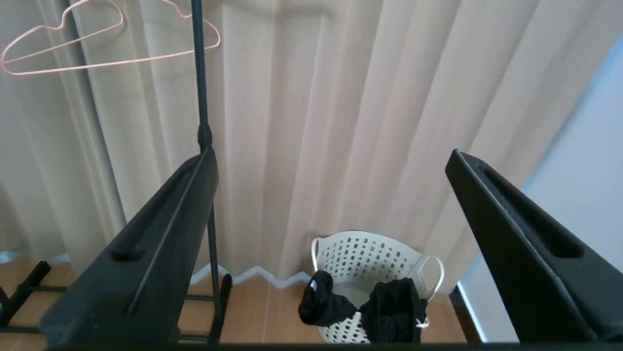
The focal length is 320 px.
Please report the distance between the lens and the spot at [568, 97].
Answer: 910 millimetres
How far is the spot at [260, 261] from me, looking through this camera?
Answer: 1432 millimetres
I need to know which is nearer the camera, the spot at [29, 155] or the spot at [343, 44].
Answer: the spot at [343, 44]
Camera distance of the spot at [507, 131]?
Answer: 990 millimetres
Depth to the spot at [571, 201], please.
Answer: 912 millimetres
